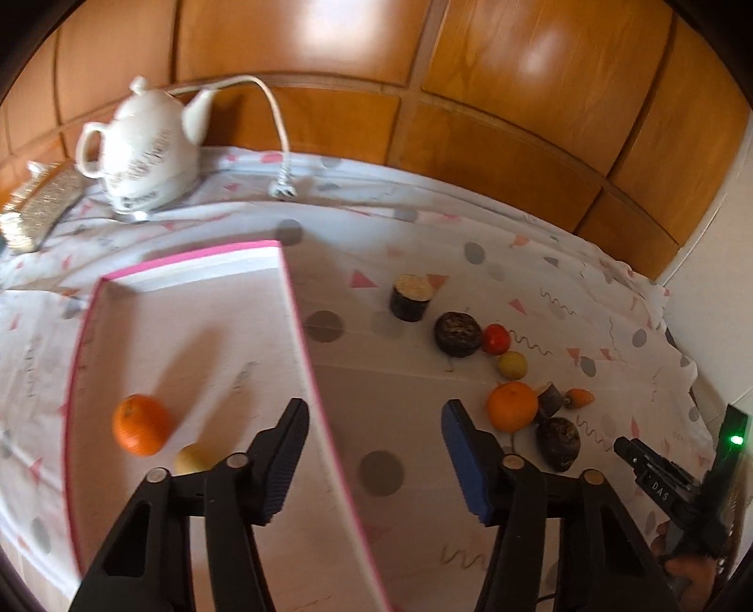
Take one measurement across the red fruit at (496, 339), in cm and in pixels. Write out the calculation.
Real size ≈ 3.0 cm
Endpoints: (496, 356), (497, 323)
Size in pixels = √((497 − 496)² + (356 − 323)²) = 33 px
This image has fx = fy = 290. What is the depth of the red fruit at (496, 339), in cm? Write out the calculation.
Depth = focal length × real size ÷ size in pixels = 290 × 3.0 ÷ 33 = 26.4 cm
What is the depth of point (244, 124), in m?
0.332
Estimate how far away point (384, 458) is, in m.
0.177
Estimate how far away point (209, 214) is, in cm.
26.2
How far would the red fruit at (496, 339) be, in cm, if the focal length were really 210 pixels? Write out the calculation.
Depth = focal length × real size ÷ size in pixels = 210 × 3.0 ÷ 33 = 19.1 cm
